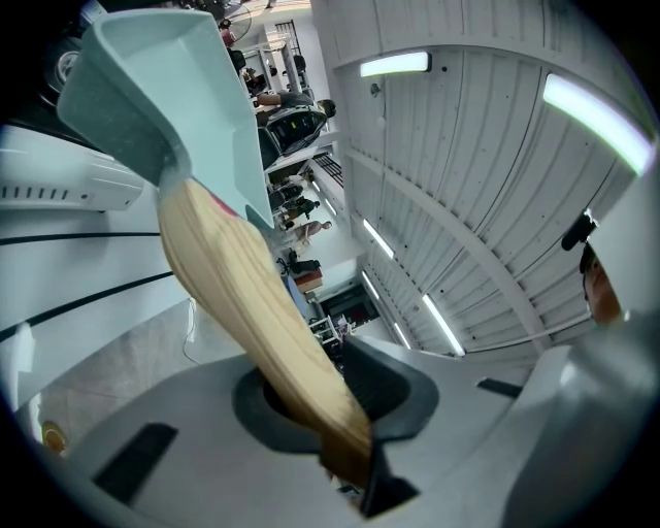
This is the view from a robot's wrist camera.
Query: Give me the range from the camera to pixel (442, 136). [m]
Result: It's 1.267 m away.
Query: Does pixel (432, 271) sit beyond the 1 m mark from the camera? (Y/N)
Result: Y
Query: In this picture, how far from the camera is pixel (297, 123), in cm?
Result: 89.2 cm from the camera.
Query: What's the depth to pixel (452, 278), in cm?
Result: That's 216.9 cm.
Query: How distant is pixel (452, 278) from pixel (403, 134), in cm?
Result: They're about 236.5 cm apart.
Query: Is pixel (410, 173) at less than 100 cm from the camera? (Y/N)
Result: N
